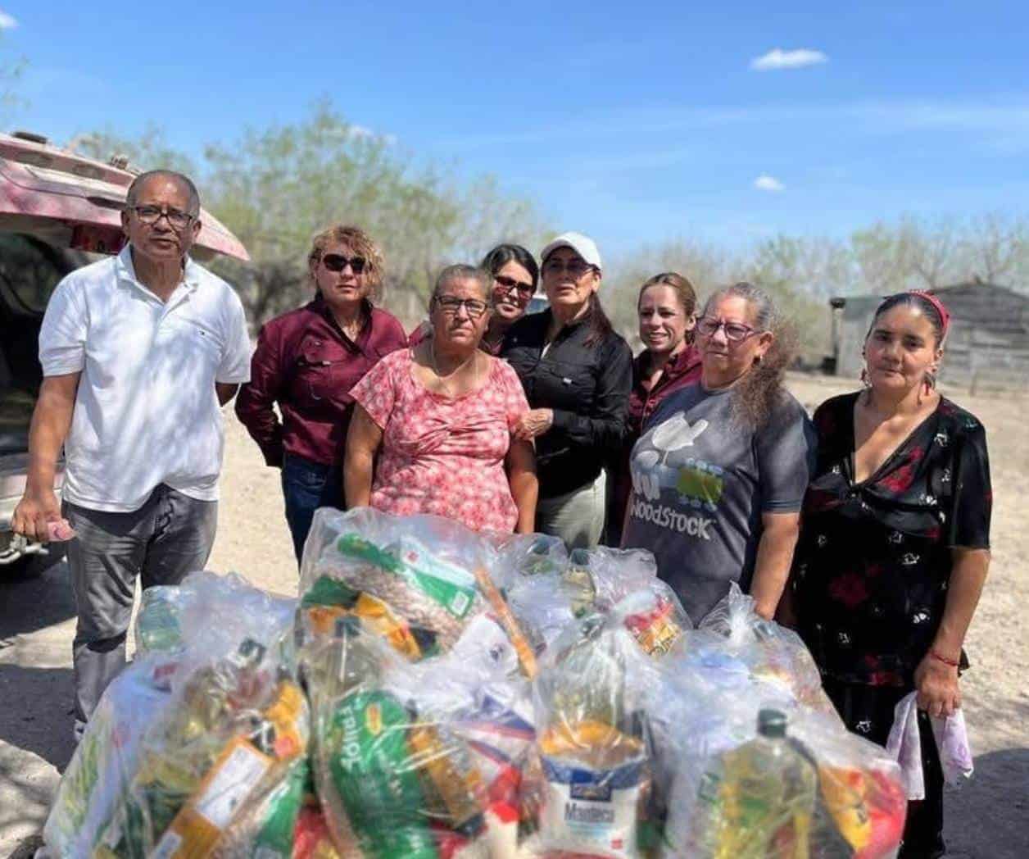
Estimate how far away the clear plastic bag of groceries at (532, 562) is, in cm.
258.7
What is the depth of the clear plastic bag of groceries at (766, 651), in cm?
214.8
